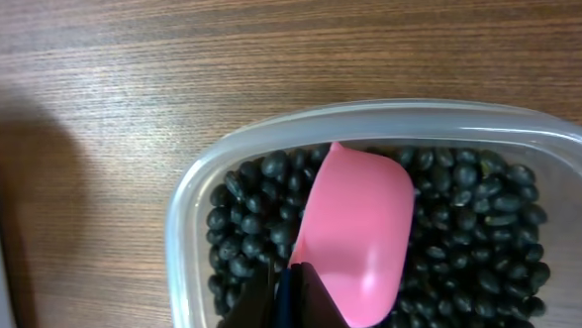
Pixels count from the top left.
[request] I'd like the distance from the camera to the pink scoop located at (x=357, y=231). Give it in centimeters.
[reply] roughly 12 cm
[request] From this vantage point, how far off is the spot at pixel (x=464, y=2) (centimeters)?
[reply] roughly 16 cm
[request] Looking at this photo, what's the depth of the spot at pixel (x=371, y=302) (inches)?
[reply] roughly 5 in
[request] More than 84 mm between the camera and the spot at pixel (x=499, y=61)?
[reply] yes
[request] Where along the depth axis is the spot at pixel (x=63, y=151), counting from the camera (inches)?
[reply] roughly 8 in
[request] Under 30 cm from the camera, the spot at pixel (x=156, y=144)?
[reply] yes
